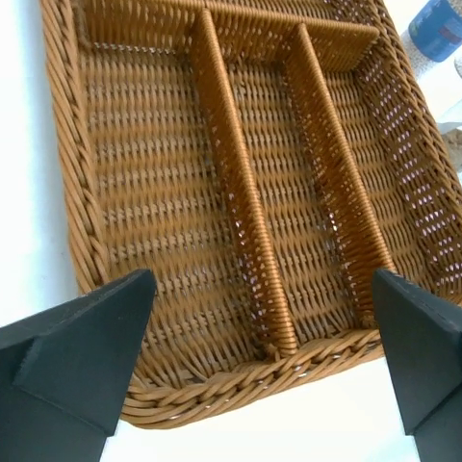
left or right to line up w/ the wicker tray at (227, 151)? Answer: The wicker tray at (227, 151)? left.
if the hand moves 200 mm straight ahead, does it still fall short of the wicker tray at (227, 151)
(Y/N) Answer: N
